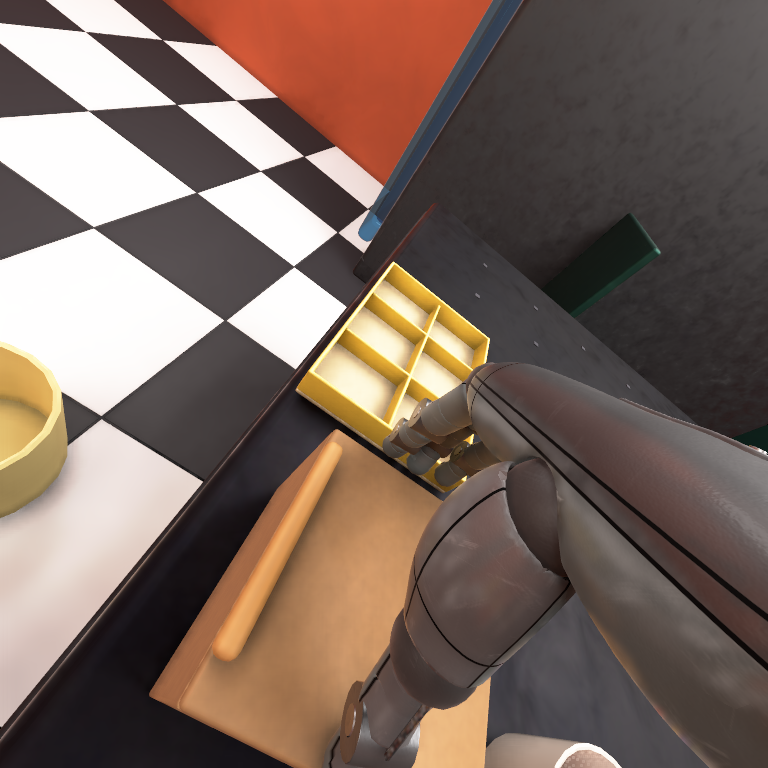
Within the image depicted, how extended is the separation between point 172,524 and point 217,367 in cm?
97.8

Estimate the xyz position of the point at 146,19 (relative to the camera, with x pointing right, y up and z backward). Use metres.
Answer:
(-1.413, 2.168, -2.154)

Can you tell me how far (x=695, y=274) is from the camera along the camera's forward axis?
1.401 metres

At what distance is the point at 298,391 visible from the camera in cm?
33.5

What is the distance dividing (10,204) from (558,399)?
1.616 metres

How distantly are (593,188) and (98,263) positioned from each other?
1709mm

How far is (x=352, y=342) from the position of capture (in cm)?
38.8

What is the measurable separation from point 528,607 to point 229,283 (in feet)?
4.913

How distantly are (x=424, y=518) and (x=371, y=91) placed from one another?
2.958 meters

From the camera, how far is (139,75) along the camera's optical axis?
70.90 inches

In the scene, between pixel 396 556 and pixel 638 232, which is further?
pixel 638 232

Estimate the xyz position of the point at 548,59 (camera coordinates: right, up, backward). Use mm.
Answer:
(528, 1041, -1162)

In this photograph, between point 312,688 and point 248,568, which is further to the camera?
point 248,568

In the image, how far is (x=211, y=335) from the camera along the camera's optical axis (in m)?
1.207

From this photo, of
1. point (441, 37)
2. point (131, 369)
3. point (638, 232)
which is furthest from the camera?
point (441, 37)

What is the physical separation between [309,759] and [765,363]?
215.5 cm

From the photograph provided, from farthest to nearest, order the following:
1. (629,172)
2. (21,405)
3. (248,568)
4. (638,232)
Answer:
(629,172) → (638,232) → (21,405) → (248,568)

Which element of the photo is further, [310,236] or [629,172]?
[310,236]

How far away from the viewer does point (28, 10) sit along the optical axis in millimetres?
1615

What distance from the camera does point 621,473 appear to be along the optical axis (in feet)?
0.216

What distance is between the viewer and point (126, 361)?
1.013m

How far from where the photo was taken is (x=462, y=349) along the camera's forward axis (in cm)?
53.2

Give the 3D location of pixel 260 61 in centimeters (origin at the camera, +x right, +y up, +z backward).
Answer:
(-84.2, 219.9, -246.8)
